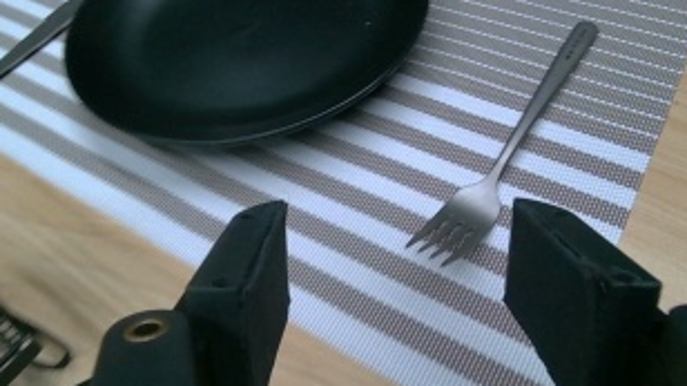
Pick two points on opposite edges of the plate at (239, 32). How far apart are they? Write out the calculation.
Actual span ≈ 19.8 cm
Edge pixels: (68, 41), (413, 41)
Span in the image = 413 − 68 = 345 px
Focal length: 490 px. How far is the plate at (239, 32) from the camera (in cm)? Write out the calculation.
Distance = focal length × actual span / span in the image = 490 × 19.8 / 345 = 28.1 cm
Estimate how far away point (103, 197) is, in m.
0.25
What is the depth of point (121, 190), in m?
0.25
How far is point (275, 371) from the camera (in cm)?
19.3
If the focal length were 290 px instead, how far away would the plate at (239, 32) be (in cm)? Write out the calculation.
Distance = focal length × actual span / span in the image = 290 × 19.8 / 345 = 16.6 cm
